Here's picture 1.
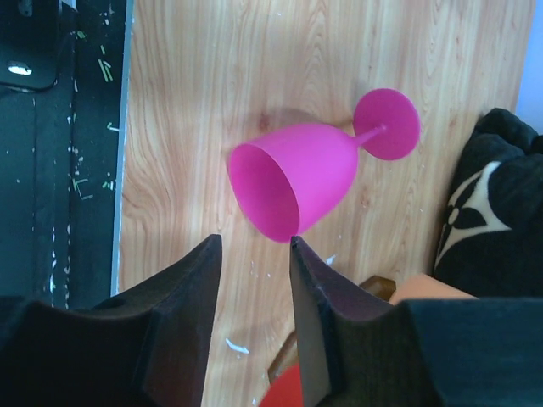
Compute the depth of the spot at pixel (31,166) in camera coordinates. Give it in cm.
~19.4 cm
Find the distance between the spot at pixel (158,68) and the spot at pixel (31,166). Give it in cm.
~10.3 cm
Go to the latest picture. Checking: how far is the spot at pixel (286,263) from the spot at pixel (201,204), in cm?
~11.5 cm
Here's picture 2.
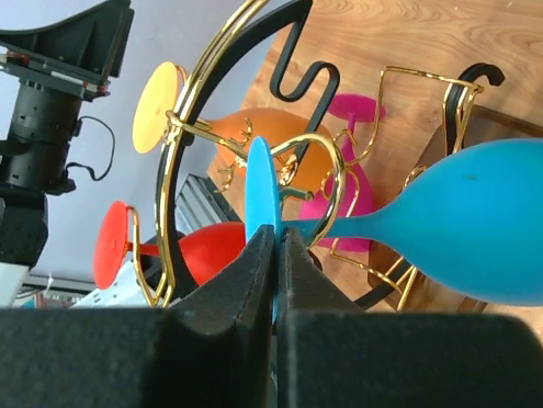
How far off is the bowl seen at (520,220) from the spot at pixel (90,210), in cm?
~81.7 cm
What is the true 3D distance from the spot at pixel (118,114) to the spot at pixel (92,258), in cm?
~30.7 cm
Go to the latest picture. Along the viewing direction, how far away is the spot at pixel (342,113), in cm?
~52.3 cm
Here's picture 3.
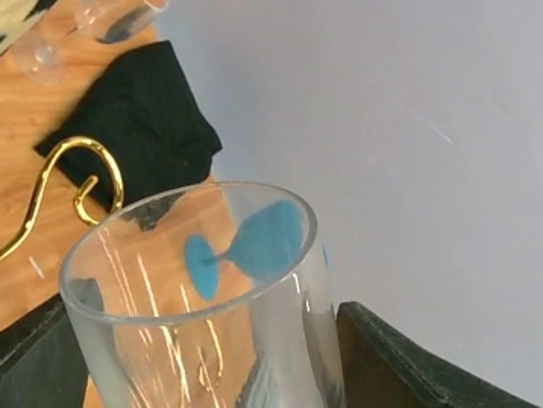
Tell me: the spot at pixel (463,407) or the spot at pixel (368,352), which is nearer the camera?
The spot at pixel (463,407)
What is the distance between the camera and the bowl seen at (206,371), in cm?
~10.4 cm
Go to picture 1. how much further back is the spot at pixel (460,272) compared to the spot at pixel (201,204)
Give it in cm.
~17.5 cm
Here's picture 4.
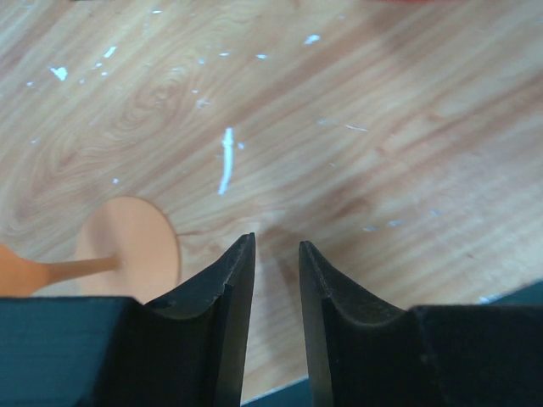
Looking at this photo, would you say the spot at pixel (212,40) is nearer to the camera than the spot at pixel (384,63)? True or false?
False
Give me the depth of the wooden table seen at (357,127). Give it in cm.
~14.8 cm
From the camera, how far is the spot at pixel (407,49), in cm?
~14.2 cm
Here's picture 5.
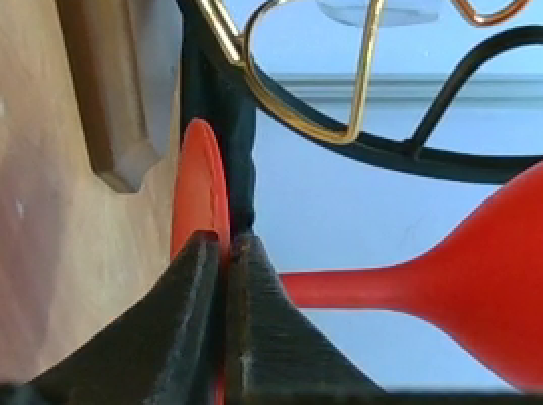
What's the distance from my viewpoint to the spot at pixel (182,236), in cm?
~16.2 cm
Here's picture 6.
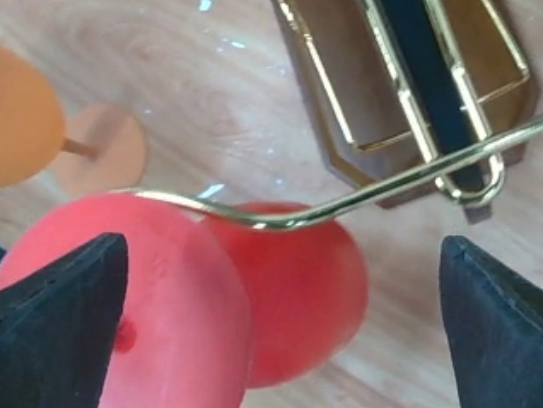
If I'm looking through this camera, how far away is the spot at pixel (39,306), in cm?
~10.7 cm
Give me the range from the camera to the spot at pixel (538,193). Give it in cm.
~39.0 cm
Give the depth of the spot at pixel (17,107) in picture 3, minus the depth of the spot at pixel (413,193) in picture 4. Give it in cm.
48.3 cm
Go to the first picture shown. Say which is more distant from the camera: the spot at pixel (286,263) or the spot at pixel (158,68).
The spot at pixel (286,263)
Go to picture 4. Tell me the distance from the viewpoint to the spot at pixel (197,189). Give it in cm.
~17.4 cm
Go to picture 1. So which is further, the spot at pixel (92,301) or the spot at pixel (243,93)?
The spot at pixel (243,93)
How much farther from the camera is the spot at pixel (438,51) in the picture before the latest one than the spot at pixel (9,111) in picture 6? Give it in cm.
58.9 cm
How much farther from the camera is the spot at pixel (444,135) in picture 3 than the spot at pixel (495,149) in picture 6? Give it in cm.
66.5 cm
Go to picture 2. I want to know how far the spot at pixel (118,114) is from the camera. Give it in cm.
~77.9 cm
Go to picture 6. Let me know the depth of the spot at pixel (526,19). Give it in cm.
~40.2 cm
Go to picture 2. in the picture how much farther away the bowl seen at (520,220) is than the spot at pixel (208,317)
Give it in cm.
~8.3 cm
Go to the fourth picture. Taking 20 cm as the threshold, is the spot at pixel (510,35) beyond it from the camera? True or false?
False
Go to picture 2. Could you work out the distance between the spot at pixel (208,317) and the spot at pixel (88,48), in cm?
~38.8 cm
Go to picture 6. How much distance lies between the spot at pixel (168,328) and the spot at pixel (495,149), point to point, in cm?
~8.8 cm
